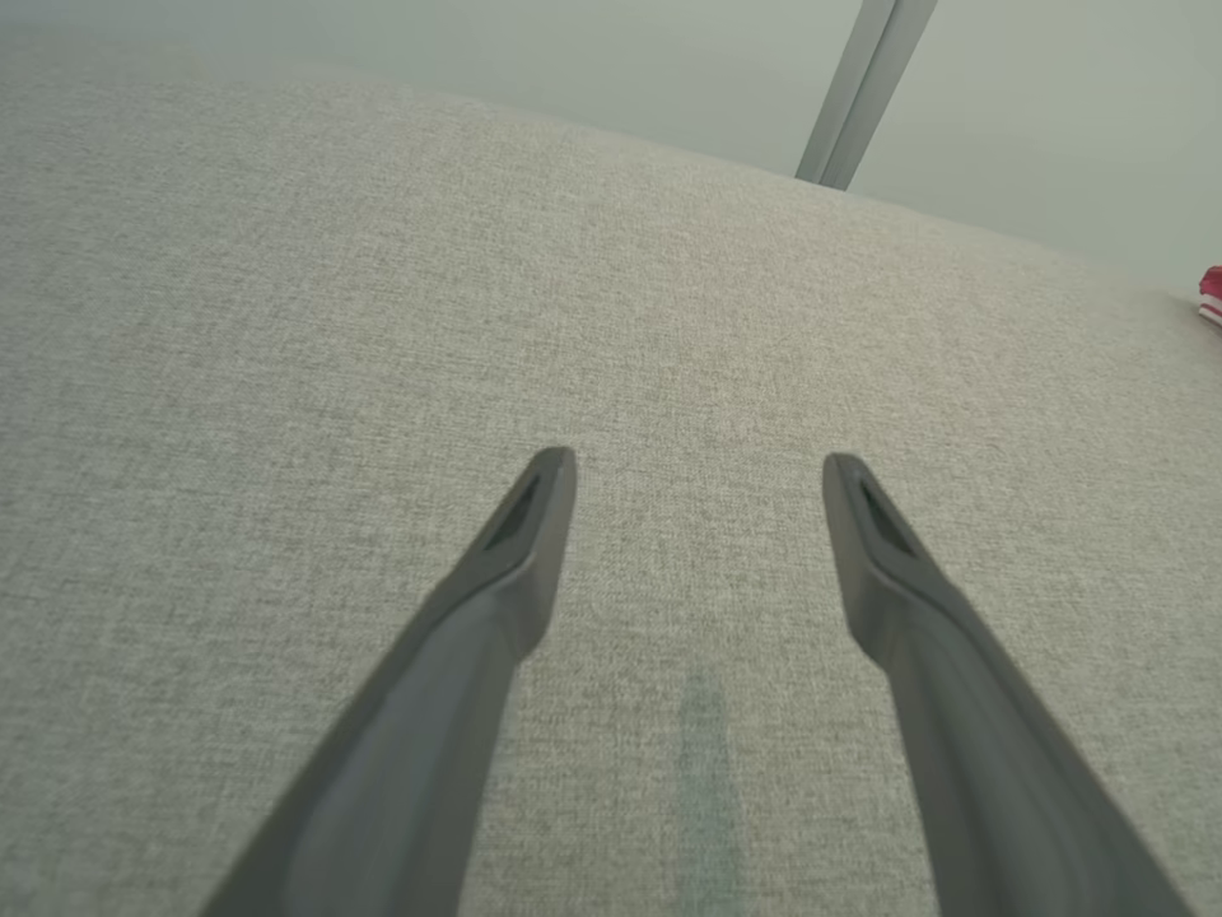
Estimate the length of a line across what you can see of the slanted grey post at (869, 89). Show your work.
True size ≈ 6.0 cm
Edges: (834, 73), (890, 100)
Size in pixels = sqrt((890 - 834)^2 + (100 - 73)^2) = 62 px
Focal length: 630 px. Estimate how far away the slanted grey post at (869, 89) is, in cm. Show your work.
Distance from the camera = focal length * true size / size in pixels = 630 * 6.0 / 62 = 61.0 cm
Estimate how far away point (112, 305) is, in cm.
15.6
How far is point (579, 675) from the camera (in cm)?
12.8
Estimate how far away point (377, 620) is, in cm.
12.4
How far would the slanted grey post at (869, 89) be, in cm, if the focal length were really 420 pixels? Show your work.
Distance from the camera = focal length * true size / size in pixels = 420 * 6.0 / 62 = 40.6 cm
